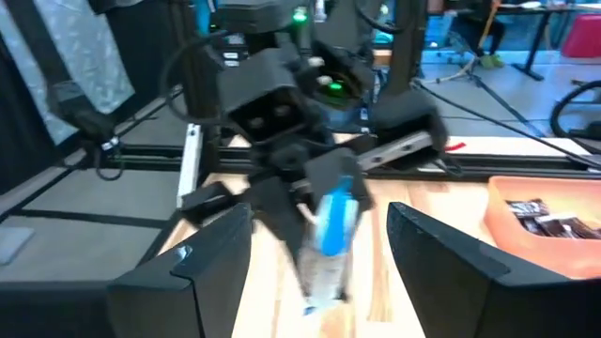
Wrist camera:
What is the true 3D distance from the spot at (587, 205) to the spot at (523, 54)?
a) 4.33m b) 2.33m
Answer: a
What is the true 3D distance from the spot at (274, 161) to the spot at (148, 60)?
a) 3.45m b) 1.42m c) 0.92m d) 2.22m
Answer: a
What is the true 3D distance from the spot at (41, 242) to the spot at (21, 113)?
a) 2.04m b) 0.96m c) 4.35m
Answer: b
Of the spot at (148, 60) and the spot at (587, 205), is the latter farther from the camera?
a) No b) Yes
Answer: a
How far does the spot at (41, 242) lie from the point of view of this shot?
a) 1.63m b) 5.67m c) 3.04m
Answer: a
